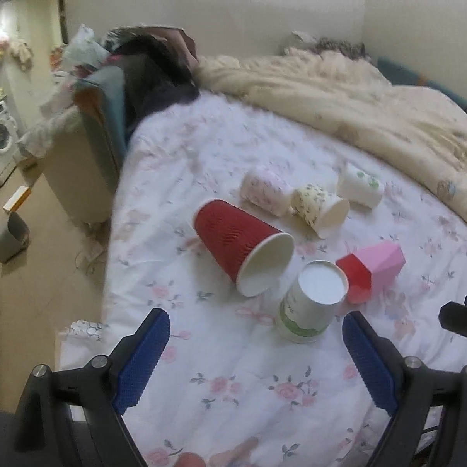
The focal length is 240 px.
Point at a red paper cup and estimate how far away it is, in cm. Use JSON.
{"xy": [253, 252], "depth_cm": 23.7}
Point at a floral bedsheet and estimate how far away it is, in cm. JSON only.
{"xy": [283, 421], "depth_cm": 19.3}
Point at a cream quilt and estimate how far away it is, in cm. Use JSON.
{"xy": [413, 128], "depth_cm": 54.6}
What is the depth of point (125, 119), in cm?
46.6
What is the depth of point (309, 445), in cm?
17.2
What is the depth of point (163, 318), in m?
0.105
